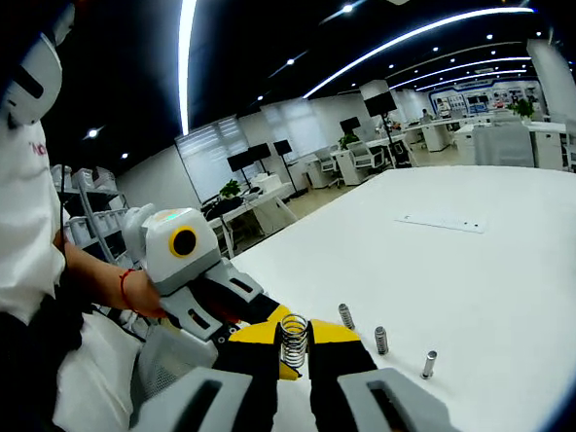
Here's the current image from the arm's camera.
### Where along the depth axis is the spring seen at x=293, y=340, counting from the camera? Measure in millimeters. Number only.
100

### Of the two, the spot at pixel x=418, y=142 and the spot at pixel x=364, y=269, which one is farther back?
spot at pixel x=418, y=142

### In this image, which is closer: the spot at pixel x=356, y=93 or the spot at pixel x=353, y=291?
spot at pixel x=353, y=291

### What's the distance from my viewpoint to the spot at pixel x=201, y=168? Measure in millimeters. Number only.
4419

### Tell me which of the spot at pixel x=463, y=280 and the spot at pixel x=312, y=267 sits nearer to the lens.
spot at pixel x=463, y=280

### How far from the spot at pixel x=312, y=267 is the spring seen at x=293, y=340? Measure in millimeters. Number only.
447

